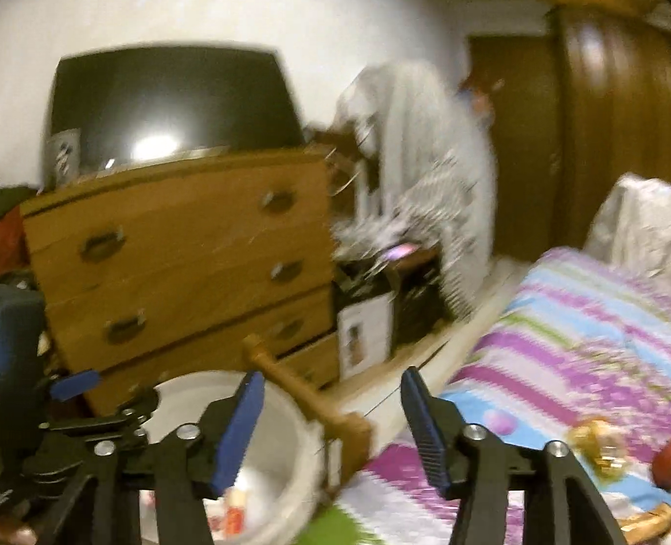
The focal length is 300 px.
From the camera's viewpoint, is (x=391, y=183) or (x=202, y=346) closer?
(x=202, y=346)

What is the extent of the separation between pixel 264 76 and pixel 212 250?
0.745 meters

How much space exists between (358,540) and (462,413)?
208mm

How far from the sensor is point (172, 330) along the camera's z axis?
0.617m

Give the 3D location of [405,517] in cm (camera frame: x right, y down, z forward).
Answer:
(6.4, 21.6, 19.6)

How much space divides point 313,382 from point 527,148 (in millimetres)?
2431

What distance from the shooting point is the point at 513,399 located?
0.329 m

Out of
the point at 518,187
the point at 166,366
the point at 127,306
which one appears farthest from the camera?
the point at 518,187

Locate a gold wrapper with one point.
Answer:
(597, 440)

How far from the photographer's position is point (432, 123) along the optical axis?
4.076 feet

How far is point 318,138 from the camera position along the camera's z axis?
121.3 cm

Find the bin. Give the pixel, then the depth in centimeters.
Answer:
(284, 432), 31.9 centimeters

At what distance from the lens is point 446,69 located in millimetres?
1975

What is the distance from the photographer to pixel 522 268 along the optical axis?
2190mm

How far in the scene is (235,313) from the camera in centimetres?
73.2

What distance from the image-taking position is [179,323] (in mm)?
628

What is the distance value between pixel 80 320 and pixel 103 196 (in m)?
0.258

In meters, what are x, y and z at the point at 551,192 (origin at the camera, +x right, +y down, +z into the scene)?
(1.765, -0.695, 1.948)

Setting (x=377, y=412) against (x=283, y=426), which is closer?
(x=283, y=426)
